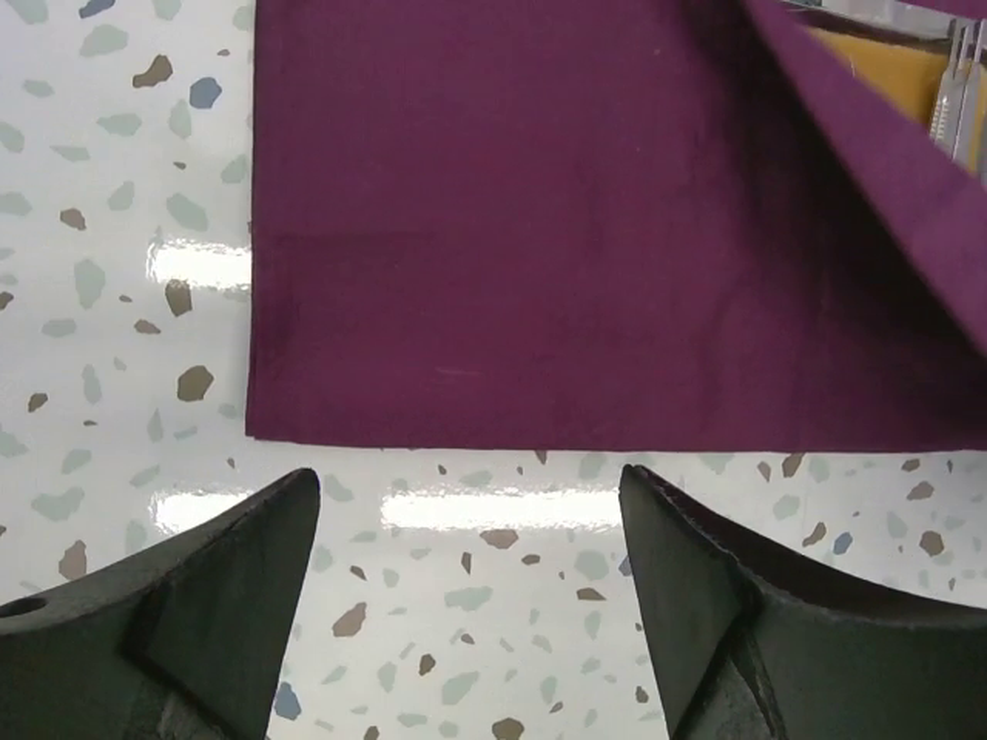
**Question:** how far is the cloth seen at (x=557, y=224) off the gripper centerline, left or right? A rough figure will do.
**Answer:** Right by 4 centimetres.

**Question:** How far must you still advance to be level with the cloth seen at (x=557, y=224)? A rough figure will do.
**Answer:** About 19 centimetres.

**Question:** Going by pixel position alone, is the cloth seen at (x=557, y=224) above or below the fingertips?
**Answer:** Above.

